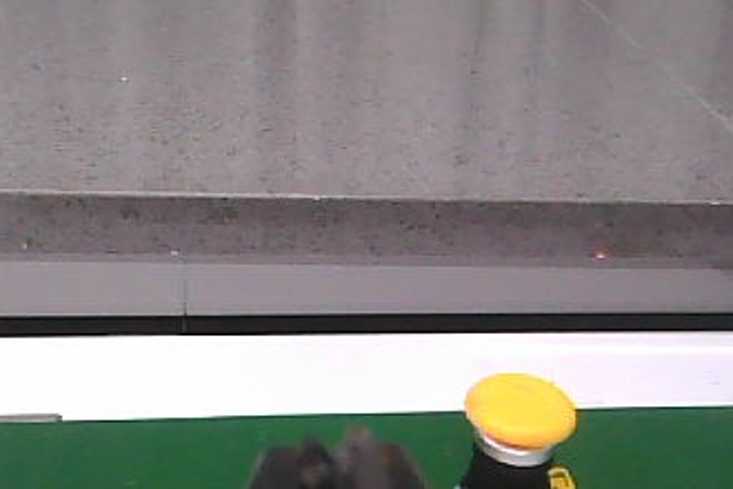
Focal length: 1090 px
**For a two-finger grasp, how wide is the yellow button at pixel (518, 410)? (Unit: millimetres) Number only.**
38

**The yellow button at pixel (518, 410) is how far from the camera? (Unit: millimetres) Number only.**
379

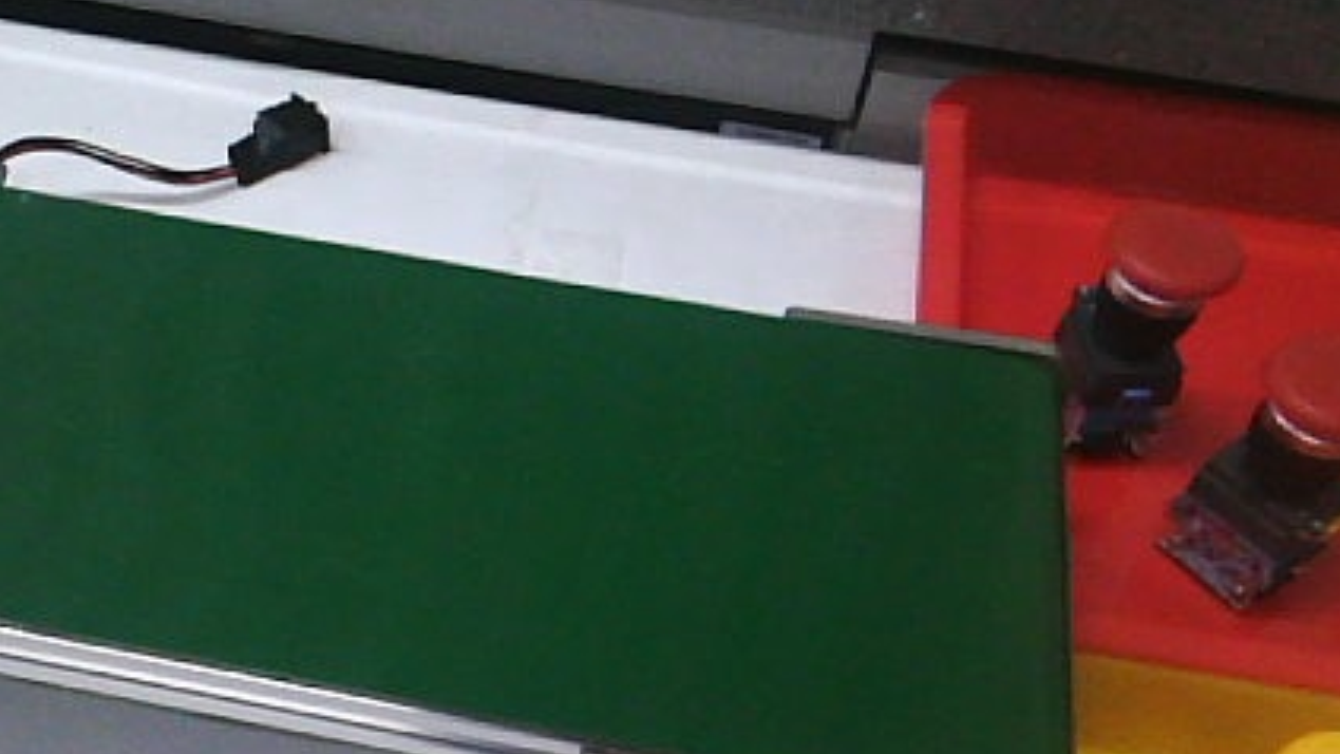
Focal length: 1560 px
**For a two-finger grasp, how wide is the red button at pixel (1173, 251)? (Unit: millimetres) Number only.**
36

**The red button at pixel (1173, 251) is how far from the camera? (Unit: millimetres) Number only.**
446

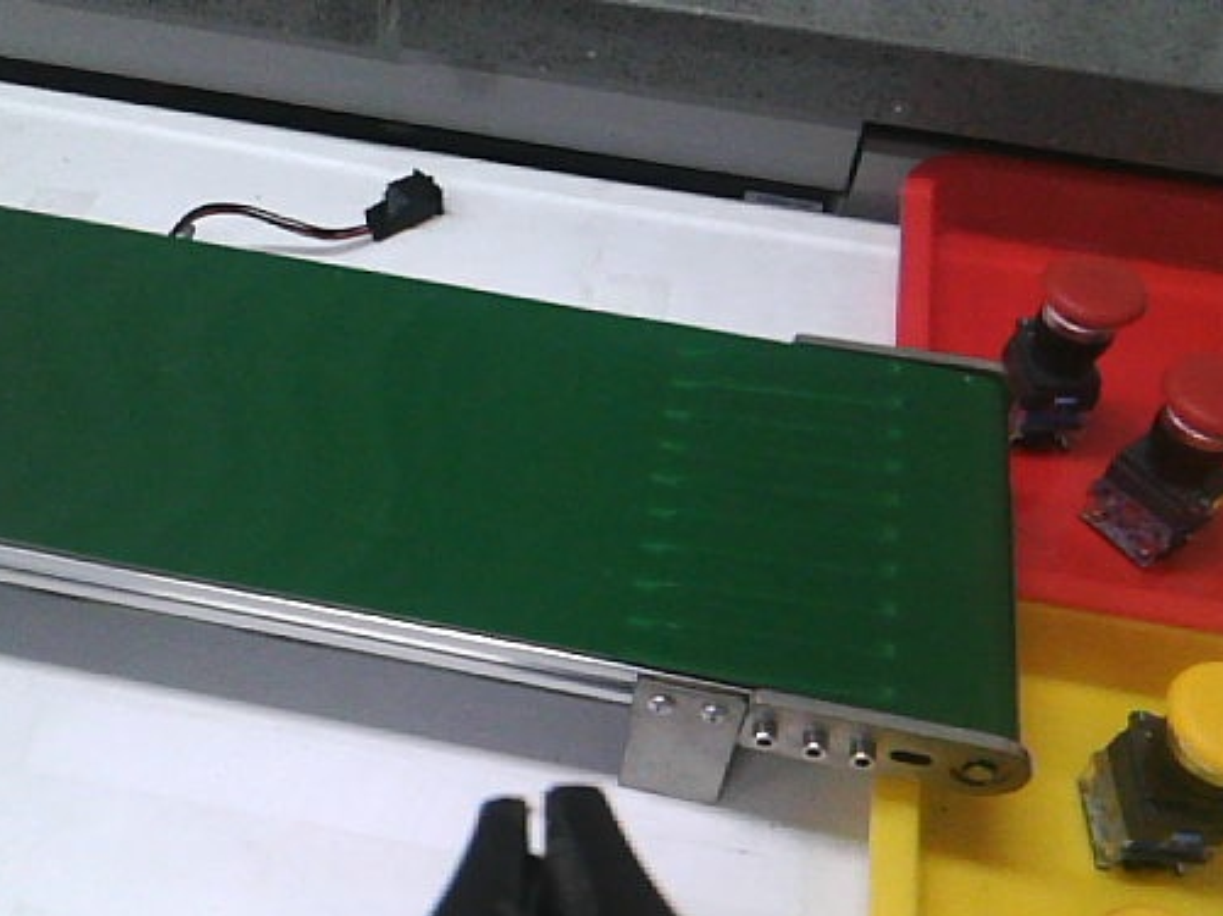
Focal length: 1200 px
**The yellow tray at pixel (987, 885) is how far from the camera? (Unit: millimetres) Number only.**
389

